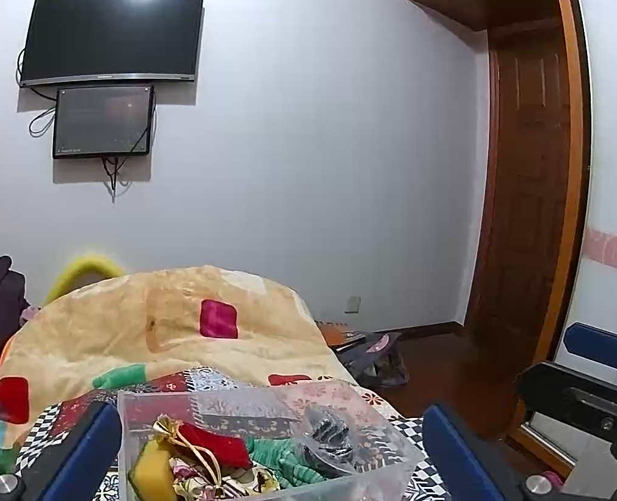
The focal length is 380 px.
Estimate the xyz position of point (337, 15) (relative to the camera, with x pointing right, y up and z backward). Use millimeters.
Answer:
(171, 1197, -1633)

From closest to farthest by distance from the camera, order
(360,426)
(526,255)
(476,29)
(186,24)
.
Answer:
(360,426) < (186,24) < (526,255) < (476,29)

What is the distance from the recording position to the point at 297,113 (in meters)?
1.65

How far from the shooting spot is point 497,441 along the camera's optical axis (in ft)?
4.05

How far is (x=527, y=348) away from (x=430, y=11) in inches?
80.32

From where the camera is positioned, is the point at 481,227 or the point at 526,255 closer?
the point at 526,255

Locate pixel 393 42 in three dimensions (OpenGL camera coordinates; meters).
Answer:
(0.484, 1.149, -1.799)

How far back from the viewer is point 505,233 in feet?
6.63

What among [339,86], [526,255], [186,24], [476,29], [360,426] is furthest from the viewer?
[476,29]

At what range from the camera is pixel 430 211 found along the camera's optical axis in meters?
2.10

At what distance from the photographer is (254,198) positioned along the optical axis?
5.367ft

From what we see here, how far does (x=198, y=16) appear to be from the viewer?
4.242 ft

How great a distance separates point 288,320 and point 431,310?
164.4cm

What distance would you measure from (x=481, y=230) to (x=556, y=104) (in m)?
0.95

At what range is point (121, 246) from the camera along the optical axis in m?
1.42

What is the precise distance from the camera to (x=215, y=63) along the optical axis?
4.733ft

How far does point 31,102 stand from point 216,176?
2.897ft

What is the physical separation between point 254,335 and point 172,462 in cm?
54.9

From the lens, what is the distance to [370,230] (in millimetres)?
1940

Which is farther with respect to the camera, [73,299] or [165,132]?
[165,132]

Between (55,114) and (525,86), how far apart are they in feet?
7.84

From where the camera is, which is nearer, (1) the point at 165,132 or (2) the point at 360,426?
(2) the point at 360,426

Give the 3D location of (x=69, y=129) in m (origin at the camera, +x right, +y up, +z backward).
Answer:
(-0.889, 0.498, -1.170)
